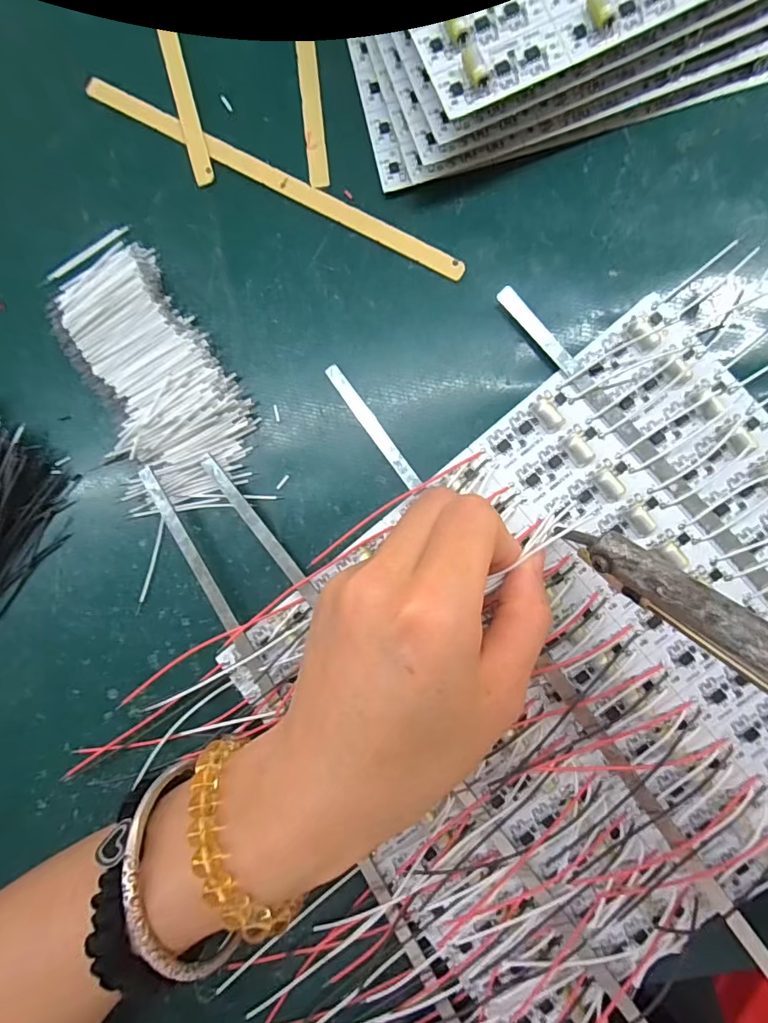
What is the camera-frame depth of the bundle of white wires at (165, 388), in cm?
21.6
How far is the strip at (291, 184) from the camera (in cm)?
21.6
